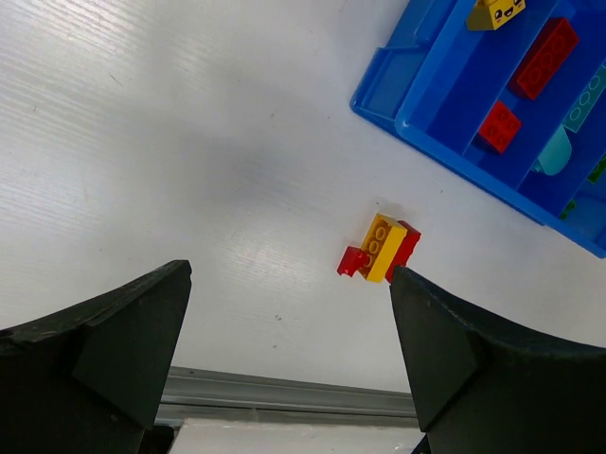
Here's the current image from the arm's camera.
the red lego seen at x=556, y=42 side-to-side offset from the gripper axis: right: 23.3 centimetres
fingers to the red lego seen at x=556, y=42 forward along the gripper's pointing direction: 26.4 centimetres
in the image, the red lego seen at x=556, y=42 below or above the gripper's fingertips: above
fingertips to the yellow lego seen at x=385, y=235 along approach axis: 14.7 centimetres
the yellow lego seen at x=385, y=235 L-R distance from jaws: right: 8.6 centimetres
